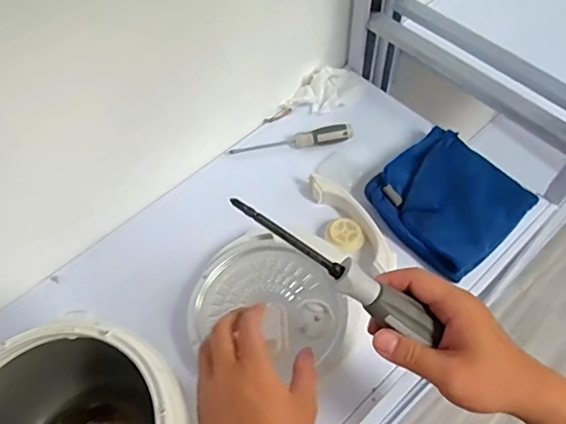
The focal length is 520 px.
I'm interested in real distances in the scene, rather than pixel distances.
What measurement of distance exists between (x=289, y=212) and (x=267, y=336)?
0.207 meters

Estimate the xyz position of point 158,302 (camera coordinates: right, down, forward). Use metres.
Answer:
(-0.180, 0.131, 0.749)

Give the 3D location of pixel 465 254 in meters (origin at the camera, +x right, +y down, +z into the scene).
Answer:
(0.232, 0.054, 0.655)

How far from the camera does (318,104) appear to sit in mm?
834

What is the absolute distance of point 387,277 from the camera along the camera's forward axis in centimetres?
40.2

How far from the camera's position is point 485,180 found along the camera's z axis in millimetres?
714

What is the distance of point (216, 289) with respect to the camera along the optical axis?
634mm

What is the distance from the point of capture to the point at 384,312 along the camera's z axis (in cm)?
38.4

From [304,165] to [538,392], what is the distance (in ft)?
1.542

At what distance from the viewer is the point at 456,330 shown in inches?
14.68

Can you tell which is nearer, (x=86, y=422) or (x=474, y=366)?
(x=474, y=366)

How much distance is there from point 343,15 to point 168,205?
1.315 feet

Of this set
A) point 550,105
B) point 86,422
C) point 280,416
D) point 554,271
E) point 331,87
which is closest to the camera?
point 280,416

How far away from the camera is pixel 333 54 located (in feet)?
2.830

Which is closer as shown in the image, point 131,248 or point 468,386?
point 468,386

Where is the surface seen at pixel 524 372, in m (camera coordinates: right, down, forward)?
(0.178, 0.118, 0.377)

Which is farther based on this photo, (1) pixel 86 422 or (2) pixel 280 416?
(1) pixel 86 422

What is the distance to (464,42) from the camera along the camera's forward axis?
2.557 ft

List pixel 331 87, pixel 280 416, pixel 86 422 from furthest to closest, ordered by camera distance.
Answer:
pixel 331 87
pixel 86 422
pixel 280 416

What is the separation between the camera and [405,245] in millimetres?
691

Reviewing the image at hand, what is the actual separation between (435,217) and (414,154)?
0.100m

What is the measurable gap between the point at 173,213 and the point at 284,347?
0.920ft

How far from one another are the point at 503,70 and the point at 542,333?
1.306 metres
